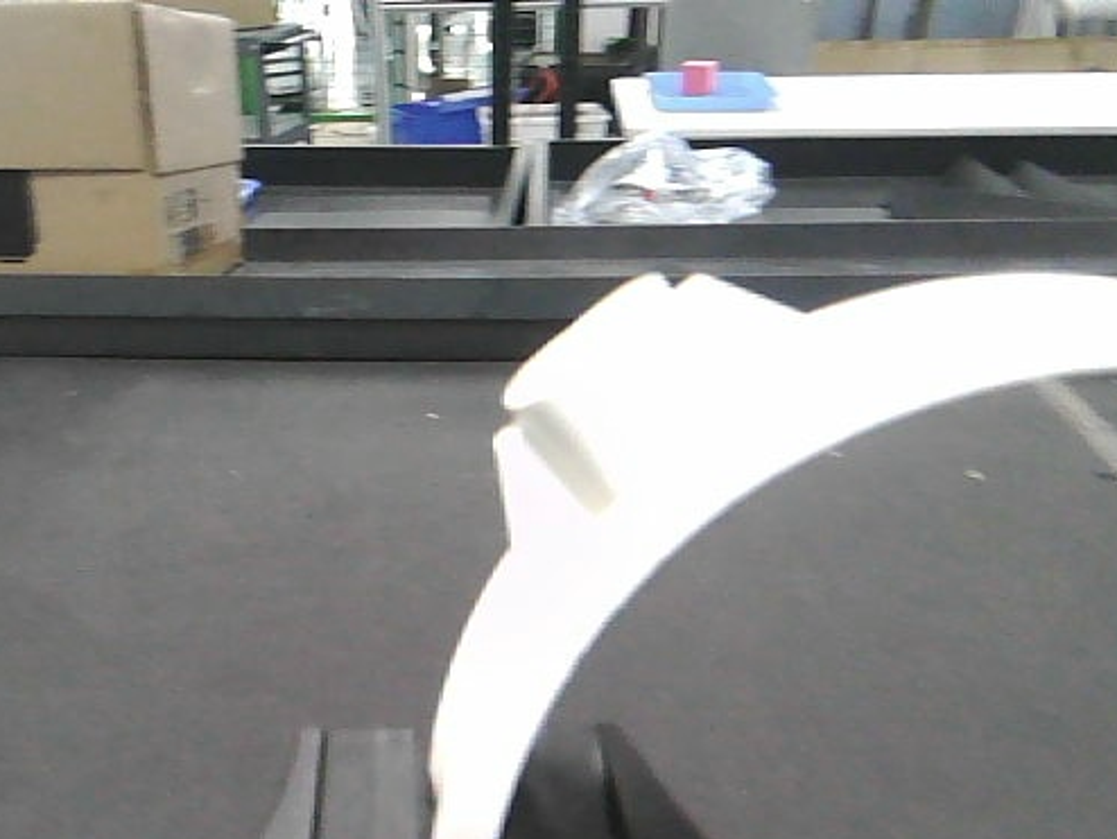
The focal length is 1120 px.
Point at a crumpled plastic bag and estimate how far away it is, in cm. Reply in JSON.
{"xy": [661, 175], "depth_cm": 165.1}
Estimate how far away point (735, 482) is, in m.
0.091
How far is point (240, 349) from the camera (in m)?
1.013
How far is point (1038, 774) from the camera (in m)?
0.535
